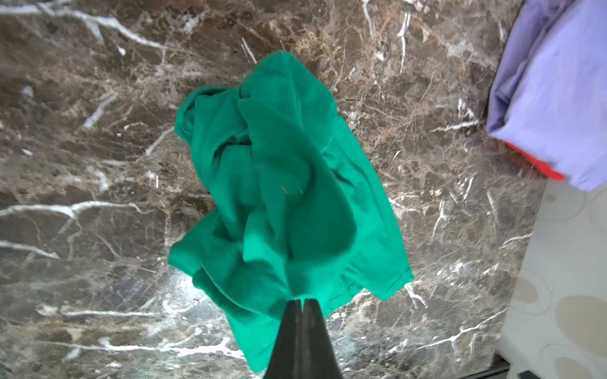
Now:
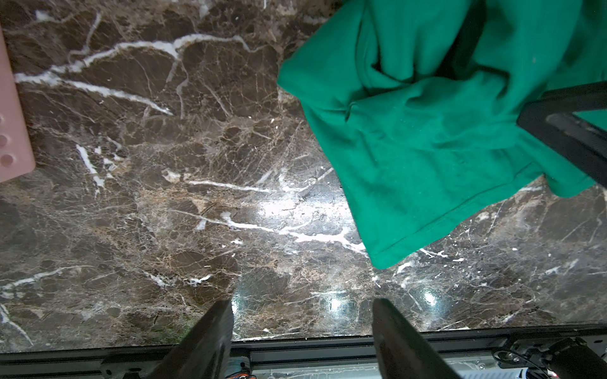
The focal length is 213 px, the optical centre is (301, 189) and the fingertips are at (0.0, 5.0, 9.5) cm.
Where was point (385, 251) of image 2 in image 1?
[259, 356]
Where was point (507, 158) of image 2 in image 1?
[341, 278]
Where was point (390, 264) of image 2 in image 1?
[265, 366]
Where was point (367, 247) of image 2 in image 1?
[244, 354]
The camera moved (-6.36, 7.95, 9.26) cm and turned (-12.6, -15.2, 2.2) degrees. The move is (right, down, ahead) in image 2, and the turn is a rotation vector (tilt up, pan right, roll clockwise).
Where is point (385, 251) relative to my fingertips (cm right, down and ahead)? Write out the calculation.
Match in image 1: (259, 356)
Lens distortion: small
Corrected for the turn = (259, 356) rotated by (12.6, 15.2, -2.2) degrees = (323, 289)
Parallax in x = 323 - 385 = -62 px
Pixels from centre = 323 - 301 = 22 px
Depth = (focal length · move right - pixels from centre · move ahead) / parallax = (213 · (-6.36) - 22 · 9.26) / (-62) = (-1354.68 - 203.72) / (-62) = -1558.4 / (-62) = 25.1 cm
Right of the camera ≈ 9.9 cm
Down from the camera ≈ 6.8 cm
Offset = (right, down, depth) - fingertips = (9.9, 6.8, 25.1) - (0.0, 5.0, 9.5) = (9.9, 1.8, 15.6) cm
Between the fingers? no
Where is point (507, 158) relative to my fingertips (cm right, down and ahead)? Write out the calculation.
Match in image 1: (341, 278)
Lens distortion: small
Corrected for the turn = (341, 278) rotated by (12.6, 15.2, -2.2) degrees = (402, 229)
Parallax in x = 402 - 507 = -105 px
Pixels from centre = 402 - 301 = 101 px
Depth = (focal length · move right - pixels from centre · move ahead) / parallax = (213 · (-6.36) - 101 · 9.26) / (-105) = (-1354.68 - 935.26) / (-105) = -2289.94 / (-105) = 21.8 cm
Right of the camera ≈ 21.2 cm
Down from the camera ≈ -3.0 cm
Offset = (right, down, depth) - fingertips = (21.2, -3.0, 21.8) - (0.0, 5.0, 9.5) = (21.2, -8.0, 12.3) cm
Between the fingers? no
